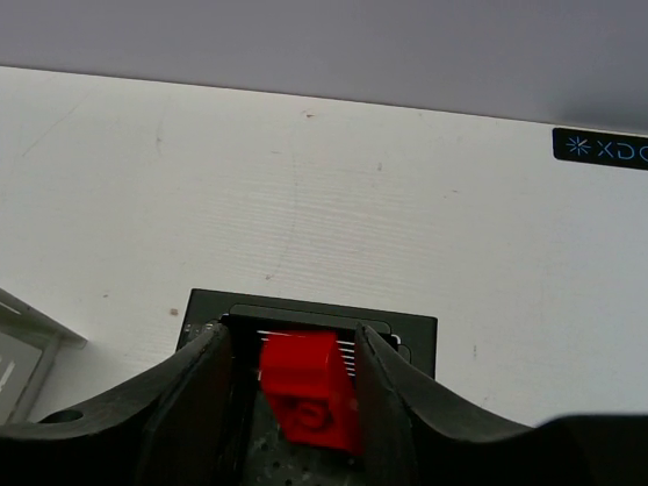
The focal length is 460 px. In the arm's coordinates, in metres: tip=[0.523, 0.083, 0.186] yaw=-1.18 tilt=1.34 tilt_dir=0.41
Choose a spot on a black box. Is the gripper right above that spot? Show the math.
Black box: pixel (404, 330)
Spot straight below the gripper: (313, 421)
Error right in the picture ~ 0.044 m
Error up in the picture ~ 0.014 m
Picture right, in the arm's axes = (cos(yaw), sin(yaw)) = (cos(-1.18), sin(-1.18)) = (0.381, -0.925)
Picture up, in the arm's axes = (-sin(yaw), cos(yaw)) = (0.925, 0.381)
Move = error right * picture right + error up * picture up = 0.044 * (0.381, -0.925) + 0.014 * (0.925, 0.381) = (0.030, -0.035) m
Goal = tip + move = (0.523, 0.083) + (0.030, -0.035) = (0.553, 0.048) m
Distance to move = sqrt(0.030**2 + (-0.035)**2) = 0.046 m
Lined up (within 0.02 m)? 0.046 >= 0.02, so no
